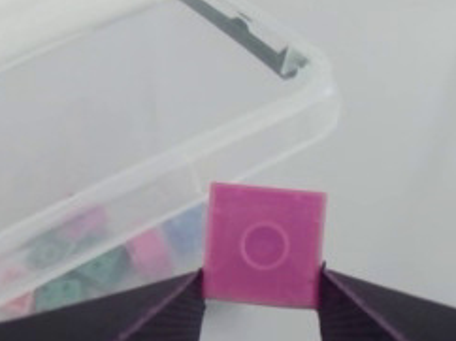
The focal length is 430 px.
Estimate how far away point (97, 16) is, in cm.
51.7
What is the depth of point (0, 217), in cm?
31.3
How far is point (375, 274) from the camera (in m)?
0.293
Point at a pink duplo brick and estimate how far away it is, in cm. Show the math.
Location: (266, 219)
Opposite edges: (205, 240), (322, 251)
Span in pixels = sqrt((322 - 205)^2 + (251 - 240)^2) = 118 px
Actual span ≈ 2.8 cm
Depth = focal length * actual span / span in pixels = 430 * 2.8 / 118 = 10.2 cm
